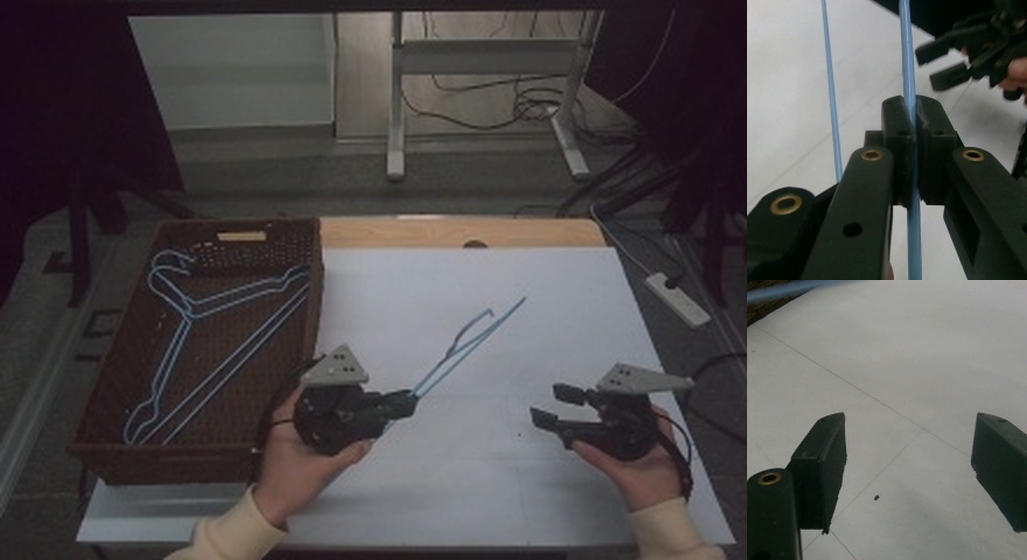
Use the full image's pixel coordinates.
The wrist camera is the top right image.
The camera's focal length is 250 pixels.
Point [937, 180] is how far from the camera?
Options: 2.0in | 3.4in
3.4in
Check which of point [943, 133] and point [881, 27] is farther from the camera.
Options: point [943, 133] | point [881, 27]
point [881, 27]
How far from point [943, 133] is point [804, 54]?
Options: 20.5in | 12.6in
12.6in
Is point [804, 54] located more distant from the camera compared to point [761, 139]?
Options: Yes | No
Yes
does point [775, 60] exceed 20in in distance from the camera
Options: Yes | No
No
